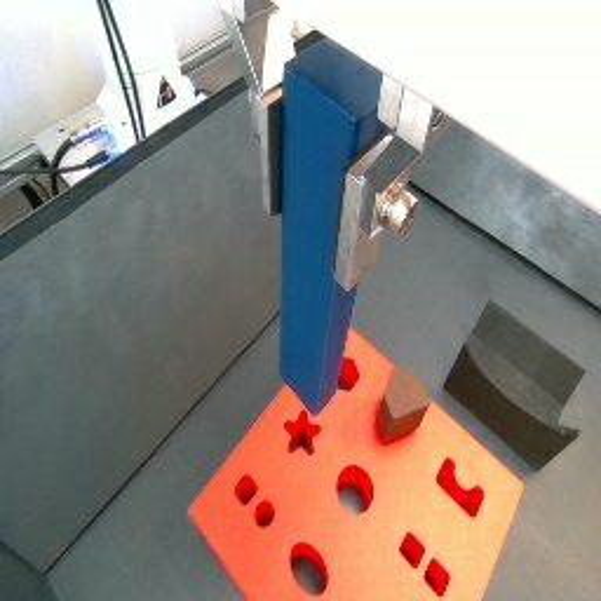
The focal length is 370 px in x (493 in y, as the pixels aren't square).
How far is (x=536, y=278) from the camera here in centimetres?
54.3

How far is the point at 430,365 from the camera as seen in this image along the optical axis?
1.554ft

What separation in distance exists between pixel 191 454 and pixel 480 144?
1.796 feet

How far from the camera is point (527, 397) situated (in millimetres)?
443

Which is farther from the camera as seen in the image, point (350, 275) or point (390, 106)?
point (350, 275)

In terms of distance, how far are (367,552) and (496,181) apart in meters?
0.465

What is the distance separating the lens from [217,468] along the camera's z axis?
1.352 ft

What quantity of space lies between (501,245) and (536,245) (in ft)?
0.156

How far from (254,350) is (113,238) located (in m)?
0.196

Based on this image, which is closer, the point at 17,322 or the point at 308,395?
the point at 308,395

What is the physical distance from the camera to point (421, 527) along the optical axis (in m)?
0.336

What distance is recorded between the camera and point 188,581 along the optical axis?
0.360 metres

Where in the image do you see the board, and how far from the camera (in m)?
(365, 536), 0.333 m

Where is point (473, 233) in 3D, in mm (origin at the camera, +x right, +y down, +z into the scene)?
(288, -84, 586)

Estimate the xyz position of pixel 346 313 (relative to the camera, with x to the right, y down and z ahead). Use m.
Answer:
(0.026, 0.004, 0.184)

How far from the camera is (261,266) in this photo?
491 millimetres

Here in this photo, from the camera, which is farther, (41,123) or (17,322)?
(41,123)

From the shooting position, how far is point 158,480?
40.6 centimetres
